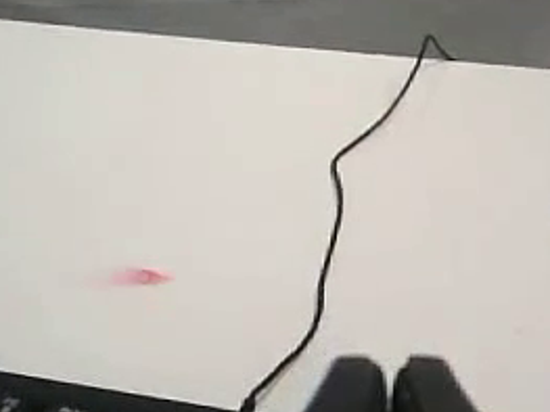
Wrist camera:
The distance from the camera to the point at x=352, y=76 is 668 millimetres.
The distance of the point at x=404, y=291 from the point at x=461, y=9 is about 813 millimetres.
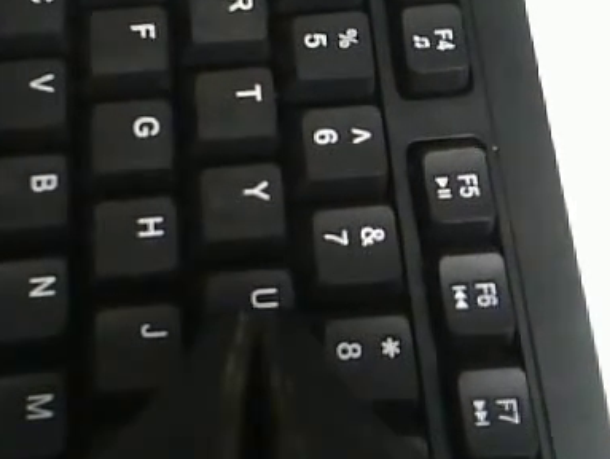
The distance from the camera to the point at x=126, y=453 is 75 millimetres.
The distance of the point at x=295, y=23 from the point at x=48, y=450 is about 84 millimetres.
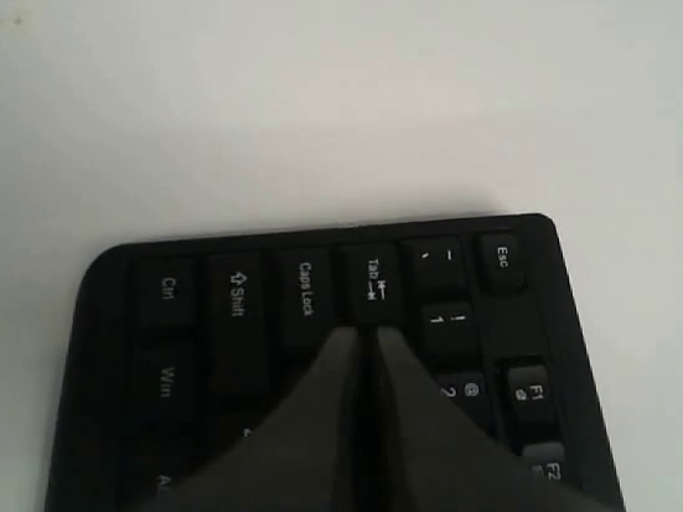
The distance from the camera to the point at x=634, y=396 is 181 millimetres.
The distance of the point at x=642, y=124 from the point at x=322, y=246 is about 129 millimetres.
